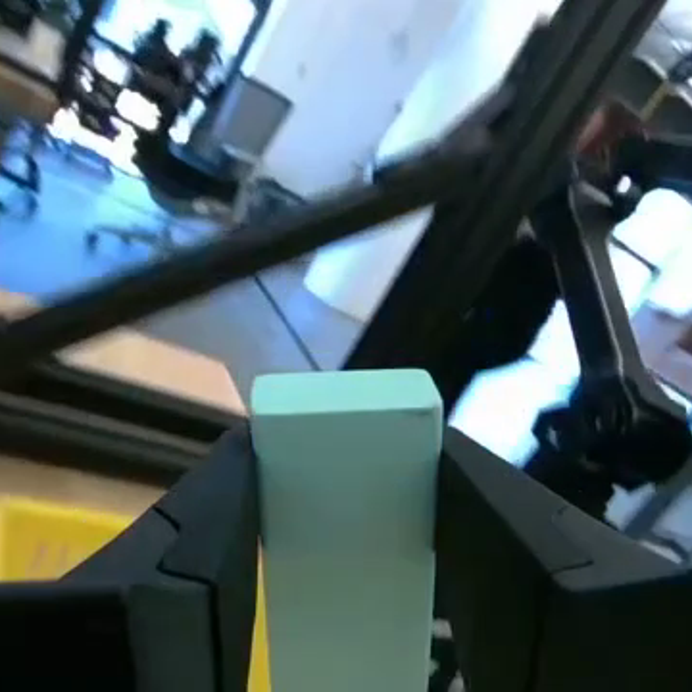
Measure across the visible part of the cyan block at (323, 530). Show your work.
Actual size ≈ 2.6 cm
Edges: (262, 530), (433, 530)
Size in the image = 433 - 262 = 171 px
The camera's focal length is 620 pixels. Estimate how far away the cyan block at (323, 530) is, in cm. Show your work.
Distance from the camera = focal length · actual size / size in the image = 620 · 2.6 / 171 = 9.4 cm
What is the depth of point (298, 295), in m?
4.121
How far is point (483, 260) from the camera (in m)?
0.321
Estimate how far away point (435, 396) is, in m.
0.092
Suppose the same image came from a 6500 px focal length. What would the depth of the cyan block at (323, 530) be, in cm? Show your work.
Distance from the camera = focal length · actual size / size in the image = 6500 · 2.6 / 171 = 98.8 cm
